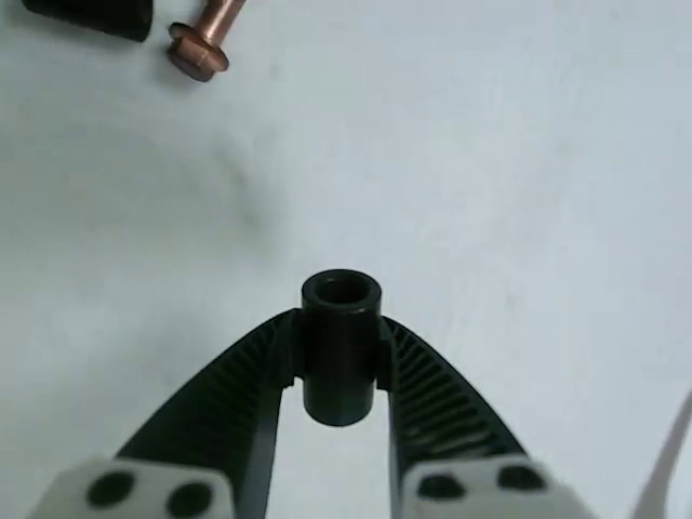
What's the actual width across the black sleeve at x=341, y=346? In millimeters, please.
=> 25 mm
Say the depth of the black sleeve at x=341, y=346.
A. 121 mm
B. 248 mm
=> A. 121 mm
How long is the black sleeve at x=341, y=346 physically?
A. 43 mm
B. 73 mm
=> A. 43 mm
